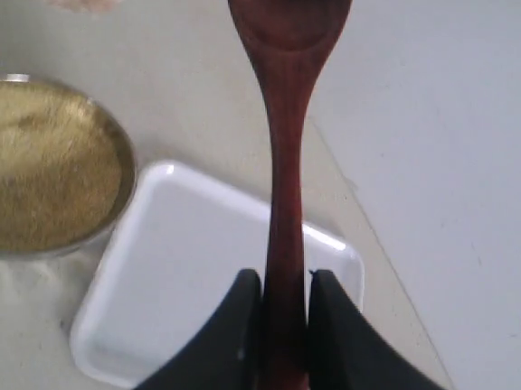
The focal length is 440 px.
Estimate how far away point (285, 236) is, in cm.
11.3
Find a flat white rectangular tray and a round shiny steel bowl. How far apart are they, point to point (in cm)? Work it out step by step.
Flat white rectangular tray: at (182, 284), depth ≈ 38.2 cm
Round shiny steel bowl: at (127, 179), depth ≈ 34.0 cm
Gap across the image ≈ 9.5 cm
Depth gap = 38.2 - 34.0 = 4.2 cm
Straight-line distance = sqrt(gap across the image^2 + depth gap^2) = sqrt(9.5^2 + 4.2^2) = 10.4 cm
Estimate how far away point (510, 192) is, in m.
0.416
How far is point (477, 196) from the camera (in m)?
0.441
